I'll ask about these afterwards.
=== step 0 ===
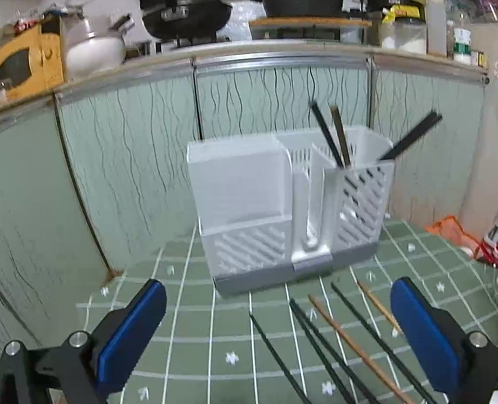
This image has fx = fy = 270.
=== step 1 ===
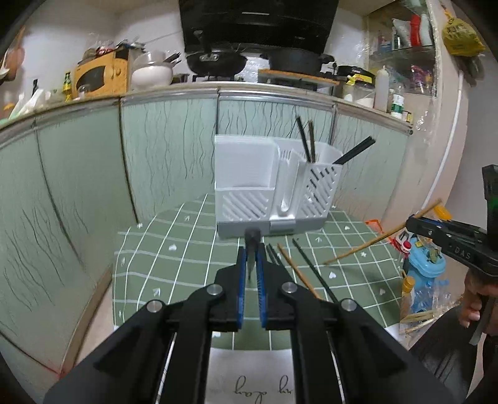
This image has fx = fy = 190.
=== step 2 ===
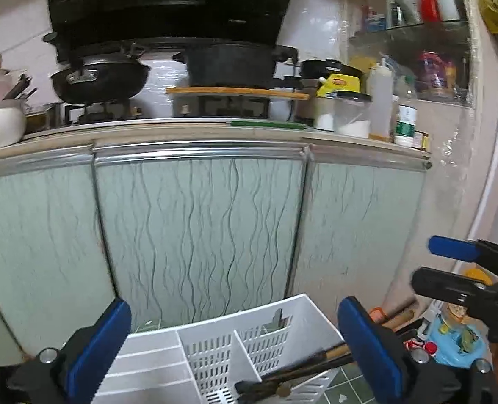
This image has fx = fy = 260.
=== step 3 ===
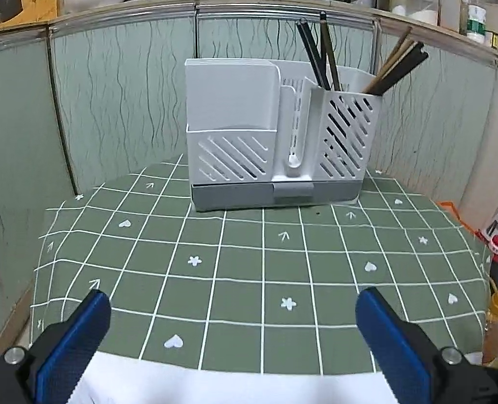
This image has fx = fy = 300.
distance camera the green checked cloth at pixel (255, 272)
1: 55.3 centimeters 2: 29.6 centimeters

2: 29.6 centimeters

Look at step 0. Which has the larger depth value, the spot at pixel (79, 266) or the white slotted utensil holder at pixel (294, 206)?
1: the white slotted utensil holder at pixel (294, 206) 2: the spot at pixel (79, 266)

2: the spot at pixel (79, 266)

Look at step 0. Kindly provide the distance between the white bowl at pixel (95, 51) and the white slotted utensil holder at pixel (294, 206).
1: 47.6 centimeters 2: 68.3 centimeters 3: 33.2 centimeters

2: 68.3 centimeters

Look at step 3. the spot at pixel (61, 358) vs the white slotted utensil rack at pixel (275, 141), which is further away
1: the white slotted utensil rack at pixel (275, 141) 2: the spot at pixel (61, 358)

1: the white slotted utensil rack at pixel (275, 141)

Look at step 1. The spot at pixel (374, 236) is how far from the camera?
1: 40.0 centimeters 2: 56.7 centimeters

1: 40.0 centimeters

